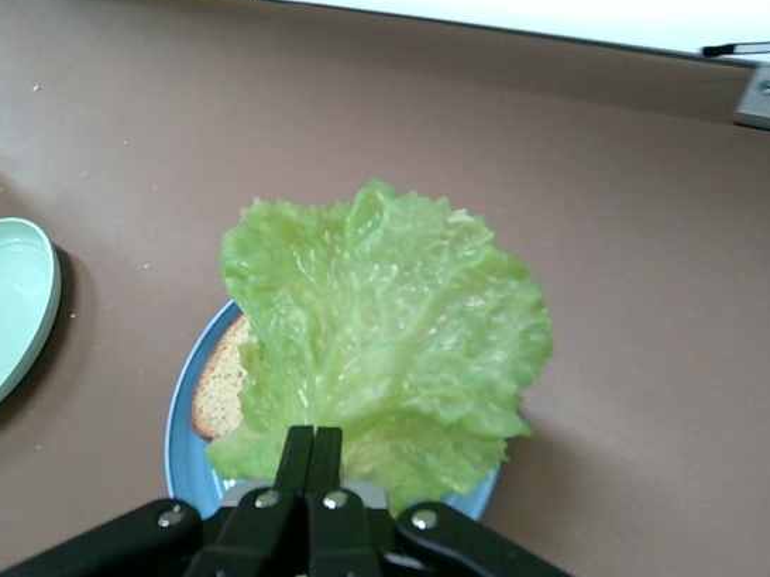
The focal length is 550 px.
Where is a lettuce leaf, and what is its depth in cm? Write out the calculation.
Location: (401, 330)
Endpoints: (248, 317), (534, 376)
Span in the image = sqrt((534 - 248)^2 + (376 - 317)^2) = 292 px
True span ≈ 9.4 cm
Distance from the camera = focal length * true span / span in the image = 550 * 9.4 / 292 = 17.7 cm
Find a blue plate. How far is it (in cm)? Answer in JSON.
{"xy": [195, 483], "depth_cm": 31.7}
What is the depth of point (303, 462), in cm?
13.8
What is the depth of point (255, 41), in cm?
52.6
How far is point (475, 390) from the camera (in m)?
0.166
